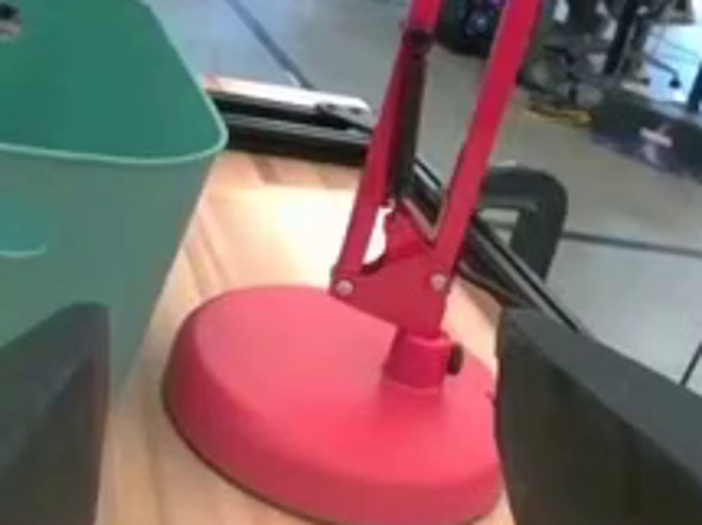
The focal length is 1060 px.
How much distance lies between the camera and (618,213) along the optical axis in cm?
363.3

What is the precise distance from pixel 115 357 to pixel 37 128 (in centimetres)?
21.0

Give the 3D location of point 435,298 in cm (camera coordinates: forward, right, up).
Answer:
(43.1, 3.2, -1.3)

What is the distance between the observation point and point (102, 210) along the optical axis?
1.105 ft

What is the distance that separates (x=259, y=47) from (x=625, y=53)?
167.9 centimetres

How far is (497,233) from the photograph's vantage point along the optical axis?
721 mm

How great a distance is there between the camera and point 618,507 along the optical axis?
8.5 cm

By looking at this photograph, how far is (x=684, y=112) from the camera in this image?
4.359 meters

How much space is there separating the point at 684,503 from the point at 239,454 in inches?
13.12

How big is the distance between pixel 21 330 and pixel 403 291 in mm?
153

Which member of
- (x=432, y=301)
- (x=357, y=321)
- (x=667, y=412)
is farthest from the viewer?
(x=357, y=321)

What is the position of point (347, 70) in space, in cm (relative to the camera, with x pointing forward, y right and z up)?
(428.1, -2.2, 78.4)

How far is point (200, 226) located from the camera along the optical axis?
60.5 centimetres

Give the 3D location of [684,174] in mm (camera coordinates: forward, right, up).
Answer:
(4255, 1267, 350)

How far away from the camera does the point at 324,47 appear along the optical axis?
452.6cm

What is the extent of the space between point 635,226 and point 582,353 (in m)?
3.548

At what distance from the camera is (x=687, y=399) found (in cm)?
8.7

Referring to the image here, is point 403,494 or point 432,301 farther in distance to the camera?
point 432,301

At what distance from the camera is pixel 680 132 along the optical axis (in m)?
4.274

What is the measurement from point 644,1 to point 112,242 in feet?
15.361

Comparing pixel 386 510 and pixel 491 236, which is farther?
pixel 491 236

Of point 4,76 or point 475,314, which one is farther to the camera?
point 475,314

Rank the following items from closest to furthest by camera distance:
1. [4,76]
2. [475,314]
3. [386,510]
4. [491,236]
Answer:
[386,510], [4,76], [475,314], [491,236]
